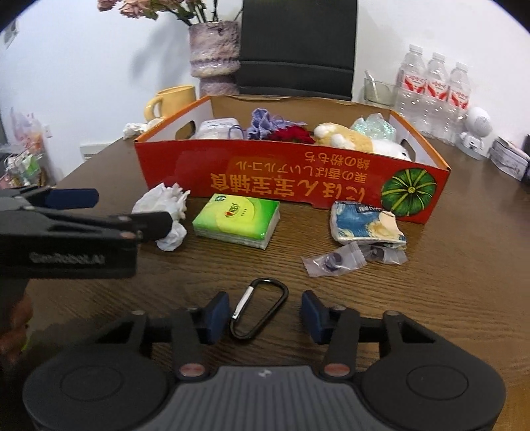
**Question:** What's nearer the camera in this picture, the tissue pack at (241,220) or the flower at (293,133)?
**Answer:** The tissue pack, I think.

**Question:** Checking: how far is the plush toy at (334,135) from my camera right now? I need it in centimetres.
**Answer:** It's 26.2 cm away.

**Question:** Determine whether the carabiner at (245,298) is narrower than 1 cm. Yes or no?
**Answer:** no

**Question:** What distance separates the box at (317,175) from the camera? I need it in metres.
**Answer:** The camera is 0.221 m from the box at (317,175).

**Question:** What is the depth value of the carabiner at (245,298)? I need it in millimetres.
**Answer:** Around 172 mm.

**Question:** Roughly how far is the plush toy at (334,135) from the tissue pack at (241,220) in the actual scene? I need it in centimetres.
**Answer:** That's roughly 15.6 cm.

